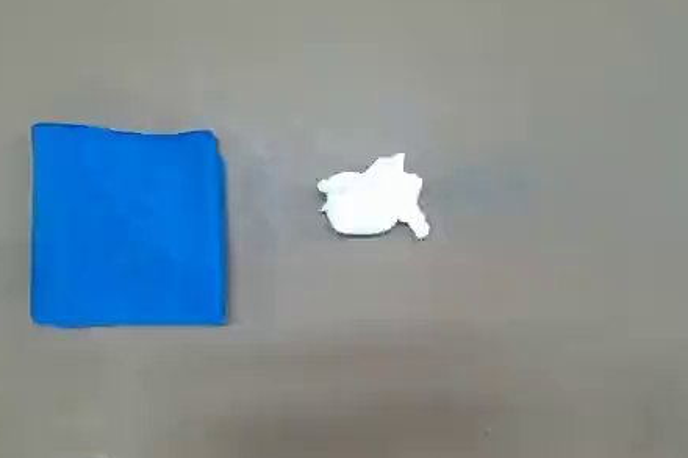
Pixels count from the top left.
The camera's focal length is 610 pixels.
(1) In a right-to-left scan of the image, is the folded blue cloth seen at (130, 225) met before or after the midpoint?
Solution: After
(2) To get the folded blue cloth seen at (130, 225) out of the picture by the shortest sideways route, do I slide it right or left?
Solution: Left
